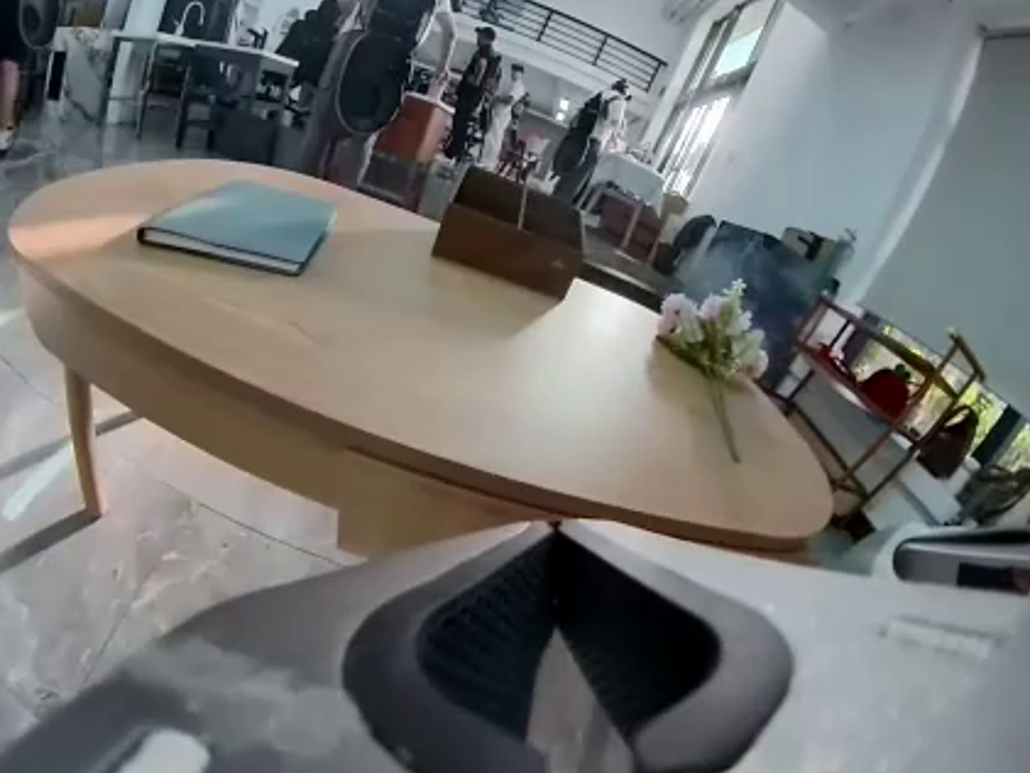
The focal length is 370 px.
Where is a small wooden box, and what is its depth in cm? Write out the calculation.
Pixel: (537, 253)
Edge pixels: (449, 209), (583, 255)
Span in the image = √((583 − 449)² + (255 − 209)²) = 142 px
True span ≈ 18.1 cm
Depth = focal length × true span / span in the image = 370 × 18.1 / 142 = 47.2 cm
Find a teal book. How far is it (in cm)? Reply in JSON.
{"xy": [243, 223], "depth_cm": 28.7}
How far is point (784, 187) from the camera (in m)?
2.107
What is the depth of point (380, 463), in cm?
18.9
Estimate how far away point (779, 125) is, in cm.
228.3
